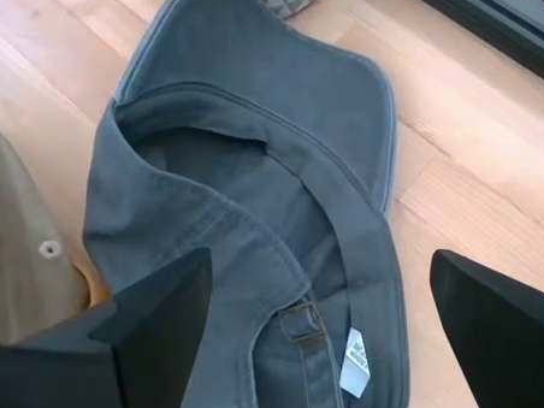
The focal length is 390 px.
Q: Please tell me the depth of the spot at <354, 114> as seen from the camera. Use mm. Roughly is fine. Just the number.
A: 255
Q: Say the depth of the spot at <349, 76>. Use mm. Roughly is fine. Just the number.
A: 263
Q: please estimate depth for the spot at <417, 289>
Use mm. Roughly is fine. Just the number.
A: 231
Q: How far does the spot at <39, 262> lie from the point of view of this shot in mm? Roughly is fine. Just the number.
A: 167
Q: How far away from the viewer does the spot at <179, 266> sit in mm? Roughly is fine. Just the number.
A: 91
